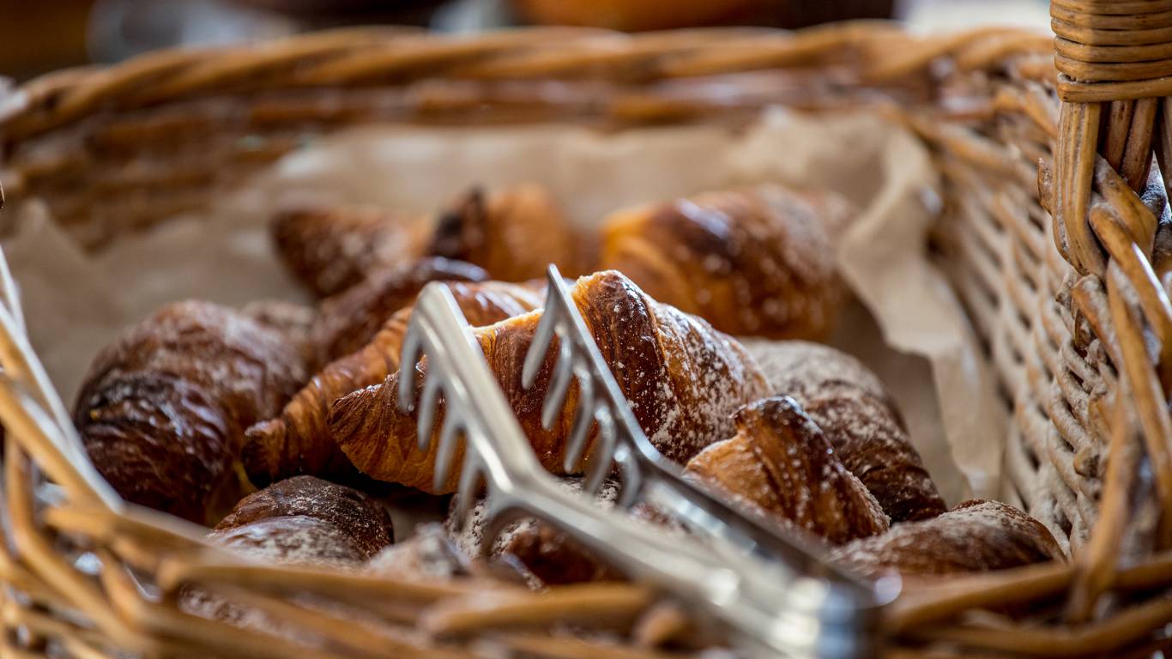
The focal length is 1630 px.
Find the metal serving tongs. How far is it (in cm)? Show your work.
Position in the image: (617, 536)
Edges: (402, 357), (863, 655)
Span in pixels = √((863 - 402)² + (655 - 357)²) = 549 px
Physical span ≈ 13.2 cm
Distance from the camera = focal length · physical span / span in pixels = 1630 · 13.2 / 549 = 39.2 cm
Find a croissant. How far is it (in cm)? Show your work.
Position in the image: (636, 353)
Edges: (333, 434), (745, 353)
Span in pixels = √((745 - 333)² + (434 - 353)²) = 420 px
Physical span ≈ 13.9 cm
Distance from the camera = focal length · physical span / span in pixels = 1630 · 13.9 / 420 = 53.9 cm
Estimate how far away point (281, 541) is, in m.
0.490
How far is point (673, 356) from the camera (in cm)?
54.0
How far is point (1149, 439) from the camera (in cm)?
43.3
